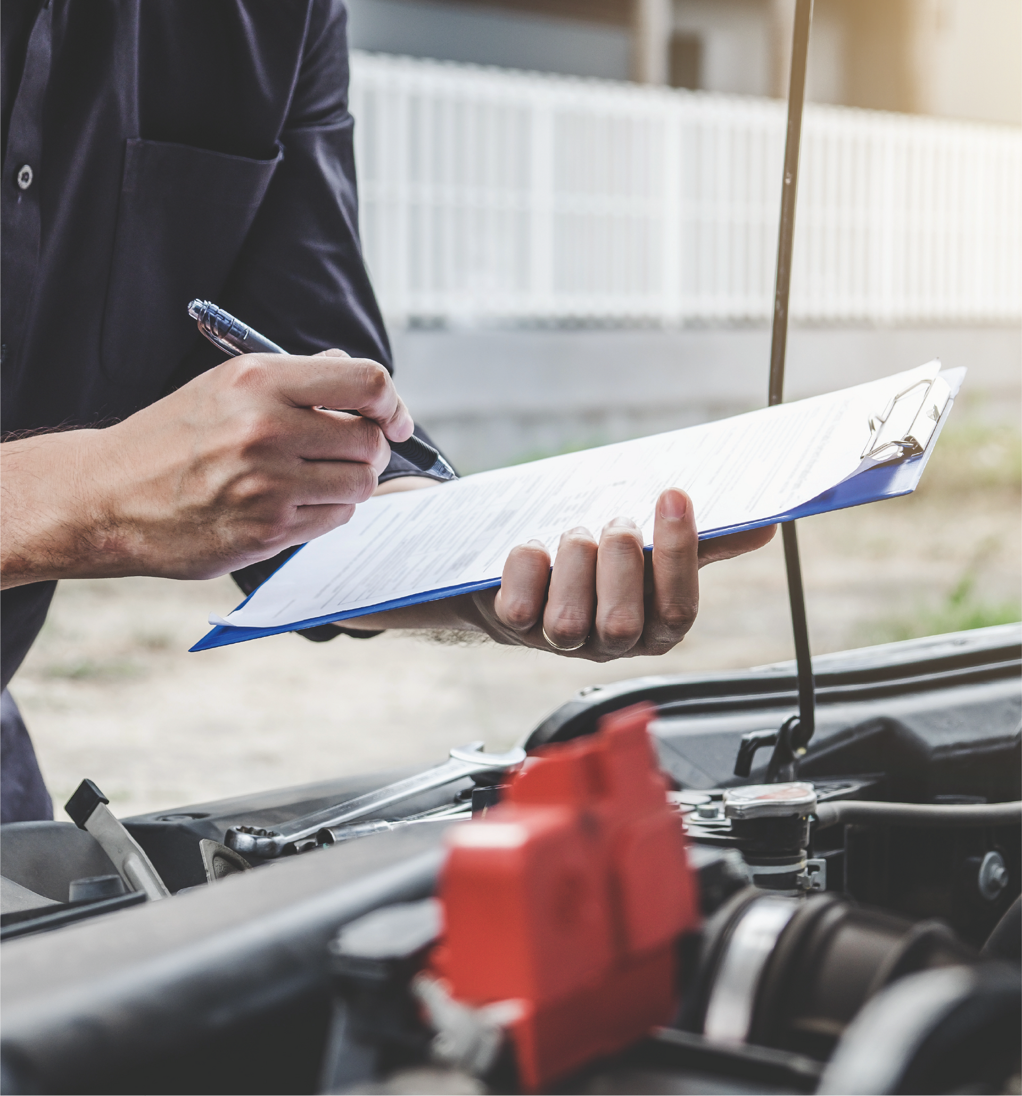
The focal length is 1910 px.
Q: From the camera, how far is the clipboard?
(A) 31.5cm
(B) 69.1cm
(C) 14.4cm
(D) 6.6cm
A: (B)
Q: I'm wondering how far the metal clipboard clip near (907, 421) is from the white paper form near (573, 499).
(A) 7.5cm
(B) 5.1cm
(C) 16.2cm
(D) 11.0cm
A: (C)
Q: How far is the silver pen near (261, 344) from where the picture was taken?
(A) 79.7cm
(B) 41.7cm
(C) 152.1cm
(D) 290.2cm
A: (A)
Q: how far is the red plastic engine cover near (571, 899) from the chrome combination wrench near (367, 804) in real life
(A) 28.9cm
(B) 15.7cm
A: (A)
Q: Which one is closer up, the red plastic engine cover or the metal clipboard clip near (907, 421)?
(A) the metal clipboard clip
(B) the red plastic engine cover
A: (B)
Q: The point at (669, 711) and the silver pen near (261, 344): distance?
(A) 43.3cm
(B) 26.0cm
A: (B)
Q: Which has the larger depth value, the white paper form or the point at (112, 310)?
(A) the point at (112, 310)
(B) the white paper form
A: (A)
